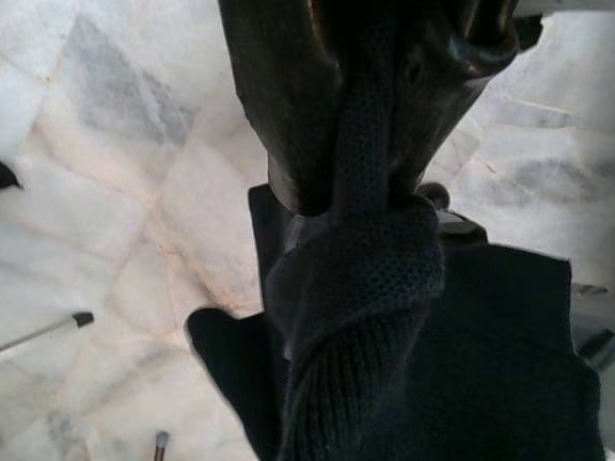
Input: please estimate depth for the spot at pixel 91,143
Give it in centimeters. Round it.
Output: 76
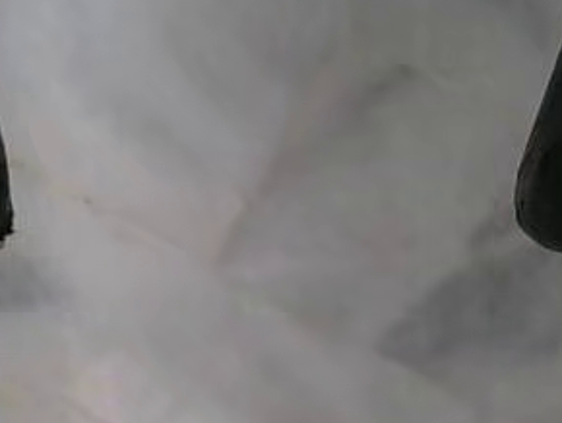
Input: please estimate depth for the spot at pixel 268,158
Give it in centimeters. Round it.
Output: 68
